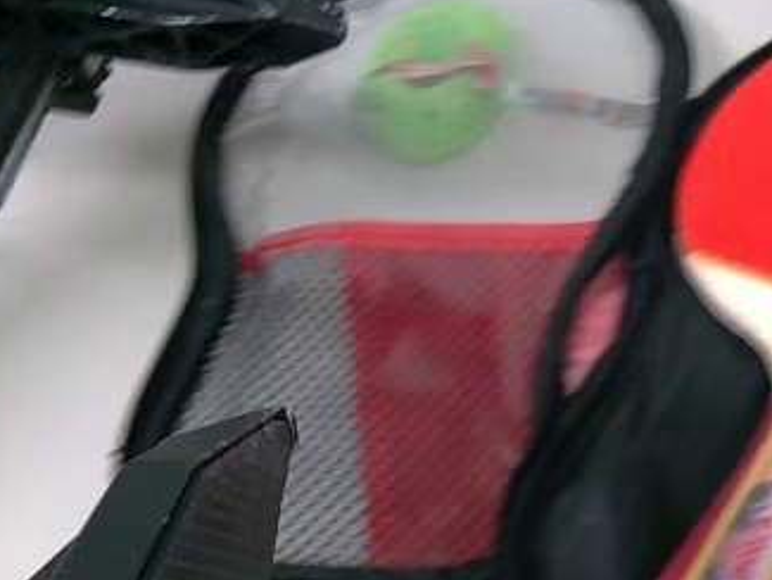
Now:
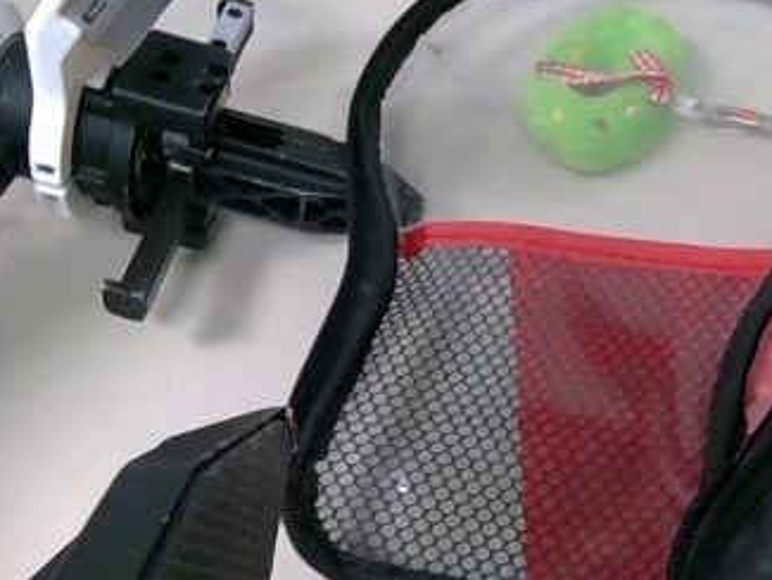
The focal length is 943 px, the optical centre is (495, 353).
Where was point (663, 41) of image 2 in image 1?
[489, 31]
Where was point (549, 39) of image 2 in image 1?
[382, 41]
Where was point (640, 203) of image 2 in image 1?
[470, 191]
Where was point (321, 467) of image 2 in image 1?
hidden
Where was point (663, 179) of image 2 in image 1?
[492, 166]
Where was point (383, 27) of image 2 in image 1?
hidden
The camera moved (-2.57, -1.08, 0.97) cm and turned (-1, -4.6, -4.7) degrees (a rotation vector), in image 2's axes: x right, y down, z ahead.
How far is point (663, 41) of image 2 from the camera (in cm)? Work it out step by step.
Same point in image 1: (489, 31)
Lens distortion: small
With the camera's turn undone = (489, 31) rotated by (1, 4.6, 4.7) degrees = (592, 15)
Shift in x = 592 − 663 = -71 px
Pixels from centre = 592 − 495 = 97 px
Depth = (focal length × move right − pixels from centre × move ahead) / shift = (943 × (-2.57) − 97 × 0.97) / (-71) = (-2423.51 − 94.09) / (-71) = -2517.6 / (-71) = 35.5 cm
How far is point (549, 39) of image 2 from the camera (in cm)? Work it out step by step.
Same point in image 1: (382, 41)
Lens distortion: small
With the camera's turn undone = (382, 41) rotated by (1, 4.6, 4.7) degrees = (484, 19)
Shift in x = 484 − 549 = -65 px
Pixels from centre = 484 − 495 = -11 px
Depth = (focal length × move right − pixels from centre × move ahead) / shift = (943 × (-2.57) − (-11) × 0.97) / (-65) = (-2423.51 − (-10.67)) / (-65) = -2412.84 / (-65) = 37.1 cm
